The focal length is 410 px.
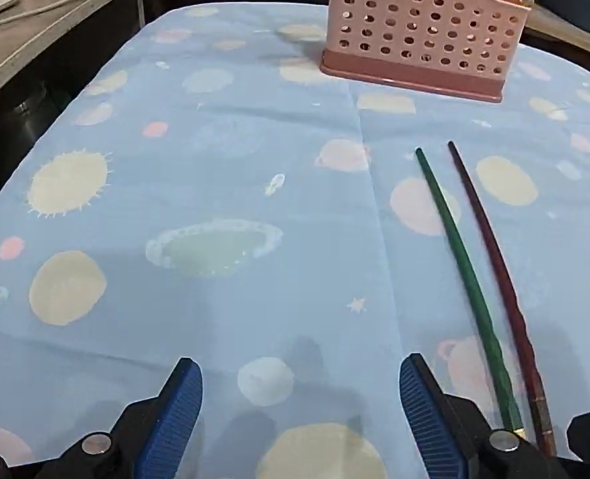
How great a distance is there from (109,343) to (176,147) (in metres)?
0.150

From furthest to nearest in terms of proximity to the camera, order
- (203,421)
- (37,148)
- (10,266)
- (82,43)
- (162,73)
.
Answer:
1. (82,43)
2. (162,73)
3. (37,148)
4. (10,266)
5. (203,421)

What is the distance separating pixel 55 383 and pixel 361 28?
348 mm

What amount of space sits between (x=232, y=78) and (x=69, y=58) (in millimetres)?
363

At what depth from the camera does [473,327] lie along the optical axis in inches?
7.65

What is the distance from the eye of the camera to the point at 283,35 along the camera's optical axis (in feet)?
1.384

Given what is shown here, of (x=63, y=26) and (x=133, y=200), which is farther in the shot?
(x=63, y=26)

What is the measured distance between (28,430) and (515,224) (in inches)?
12.02

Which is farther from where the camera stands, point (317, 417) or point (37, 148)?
point (37, 148)

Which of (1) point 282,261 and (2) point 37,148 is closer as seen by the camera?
(1) point 282,261

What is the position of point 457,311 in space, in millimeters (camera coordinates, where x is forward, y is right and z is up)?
(200, 85, -38)

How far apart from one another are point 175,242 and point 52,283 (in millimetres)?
76

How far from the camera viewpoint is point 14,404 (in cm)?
15.1

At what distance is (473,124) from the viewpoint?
31.8 cm

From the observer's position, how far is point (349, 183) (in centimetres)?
25.8

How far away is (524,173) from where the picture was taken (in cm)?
28.0

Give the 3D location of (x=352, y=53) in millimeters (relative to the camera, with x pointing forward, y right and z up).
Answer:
(344, 52, 171)

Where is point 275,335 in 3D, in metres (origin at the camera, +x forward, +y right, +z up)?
(0.187, -0.009, -0.045)

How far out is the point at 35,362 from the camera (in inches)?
6.55

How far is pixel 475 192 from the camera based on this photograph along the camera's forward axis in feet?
0.845

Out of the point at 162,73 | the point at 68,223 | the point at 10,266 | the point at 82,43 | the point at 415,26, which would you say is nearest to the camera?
the point at 10,266

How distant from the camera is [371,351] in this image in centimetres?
18.4

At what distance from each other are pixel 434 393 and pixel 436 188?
0.609 feet
